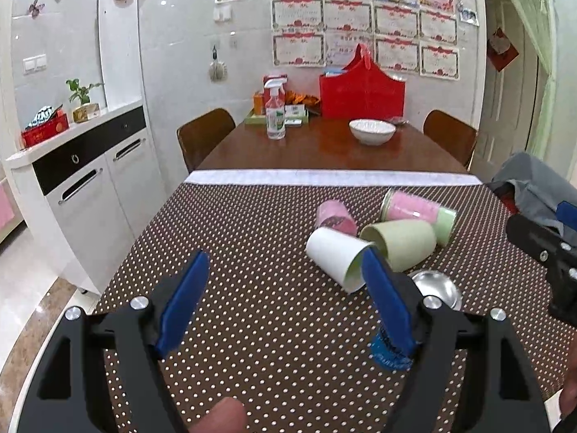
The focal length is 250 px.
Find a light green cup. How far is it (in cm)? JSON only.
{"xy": [407, 242], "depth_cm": 31.1}
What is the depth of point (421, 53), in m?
1.13
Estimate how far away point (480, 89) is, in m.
1.16
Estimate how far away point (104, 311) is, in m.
0.27
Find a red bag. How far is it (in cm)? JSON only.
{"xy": [362, 92], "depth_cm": 110.1}
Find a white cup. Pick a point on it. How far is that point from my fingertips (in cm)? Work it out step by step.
Where the fingertips would meet: at (283, 252), depth ≈ 13.1 cm
White cup: at (335, 251), depth ≈ 31.9 cm
Ahead = object depth - fingertip depth = 31.9 - 13.1 = 18.8 cm
Right of the fingertips ≈ 6.7 cm
Down from the fingertips ≈ 5.1 cm
Straight-line distance = √(ahead² + right² + down²) = √(18.8² + 6.7² + 5.1²) = 20.6 cm
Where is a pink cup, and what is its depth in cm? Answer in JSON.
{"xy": [333, 214], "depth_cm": 38.1}
